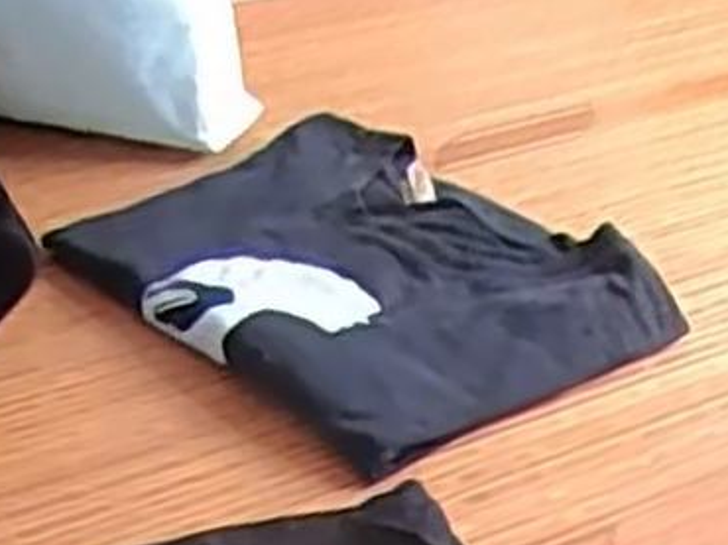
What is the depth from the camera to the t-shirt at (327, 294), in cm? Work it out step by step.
Edges: (45, 237), (687, 330)
Actual size parallel to the image plane: about 38.9 cm
Apparent size = sqrt((687 - 45)^2 + (330 - 237)^2) = 649 px
Focal length: about 1500 px
Distance = focal length * actual size / apparent size = 1500 * 38.9 / 649 = 89.9 cm
